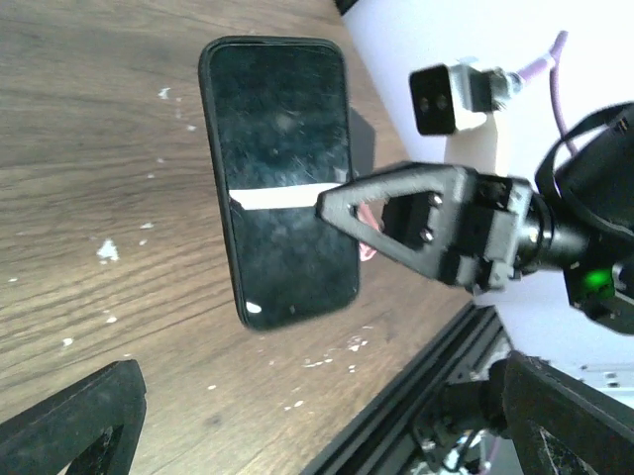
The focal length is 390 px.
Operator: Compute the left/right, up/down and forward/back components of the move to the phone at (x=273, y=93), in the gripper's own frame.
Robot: 2.4 cm to the left, 5.7 cm up, 13.4 cm forward
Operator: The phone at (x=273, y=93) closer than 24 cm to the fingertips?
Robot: yes
